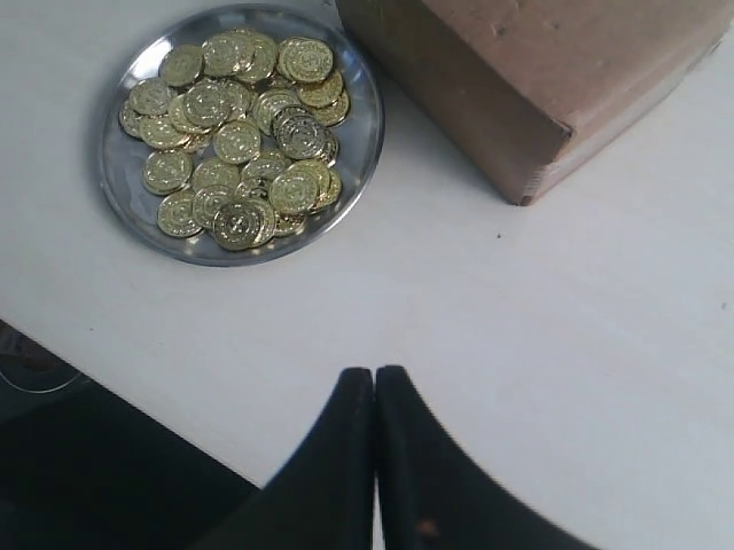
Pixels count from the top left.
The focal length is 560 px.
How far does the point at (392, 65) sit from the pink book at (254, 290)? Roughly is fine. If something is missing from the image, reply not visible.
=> not visible
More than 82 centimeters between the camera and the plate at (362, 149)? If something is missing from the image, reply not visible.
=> no
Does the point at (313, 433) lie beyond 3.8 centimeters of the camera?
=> yes
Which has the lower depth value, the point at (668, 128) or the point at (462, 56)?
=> the point at (462, 56)
